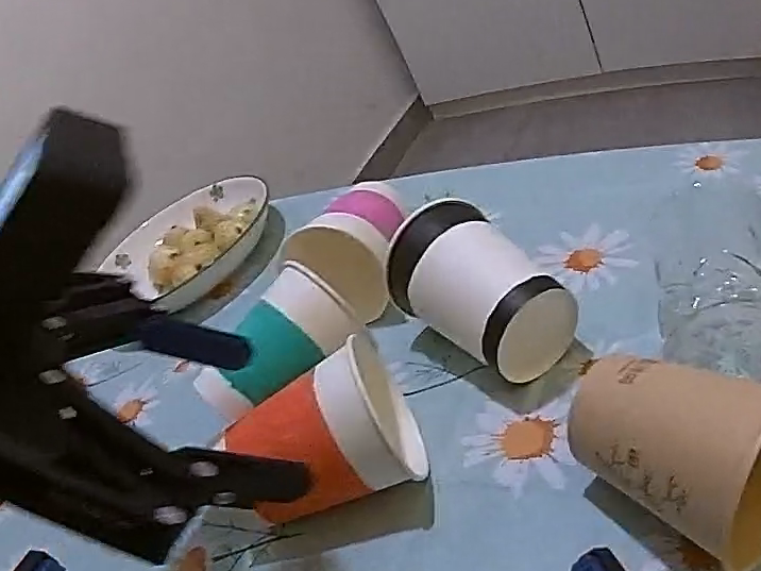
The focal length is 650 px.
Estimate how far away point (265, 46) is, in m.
1.209
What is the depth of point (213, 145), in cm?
111.6
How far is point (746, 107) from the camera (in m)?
1.092
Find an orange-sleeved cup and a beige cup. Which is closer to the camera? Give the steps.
Orange-sleeved cup: pixel (348, 422), depth ≈ 27.9 cm
Beige cup: pixel (713, 451), depth ≈ 18.2 cm
Depths: 18.2 < 27.9
Closer to the camera: beige cup
